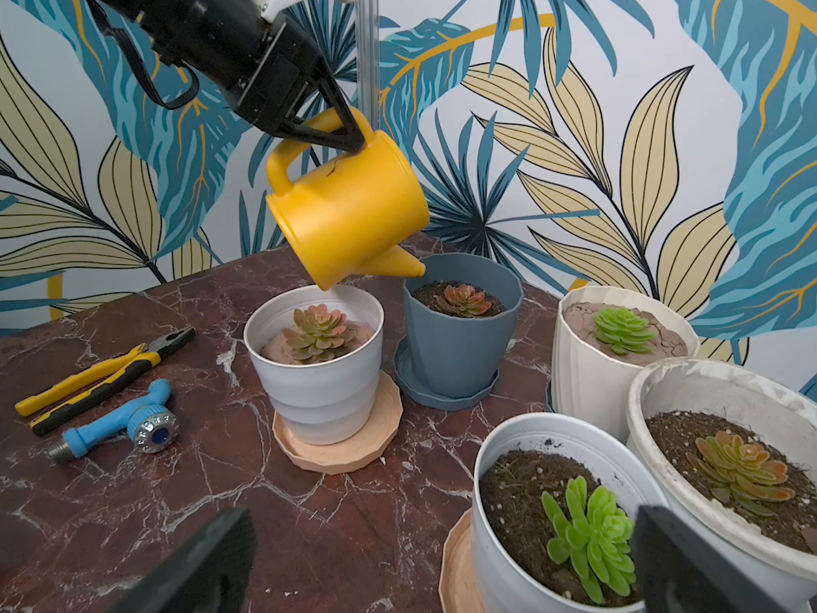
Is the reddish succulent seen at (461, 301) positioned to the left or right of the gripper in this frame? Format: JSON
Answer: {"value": "right"}
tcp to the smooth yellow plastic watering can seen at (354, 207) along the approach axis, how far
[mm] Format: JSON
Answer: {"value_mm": 242}
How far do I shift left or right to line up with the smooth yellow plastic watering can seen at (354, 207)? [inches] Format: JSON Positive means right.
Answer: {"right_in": -2.8}
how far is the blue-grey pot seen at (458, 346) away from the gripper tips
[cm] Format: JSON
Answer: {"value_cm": 32.3}
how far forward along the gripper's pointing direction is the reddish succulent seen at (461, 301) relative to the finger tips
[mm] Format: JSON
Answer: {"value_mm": 344}
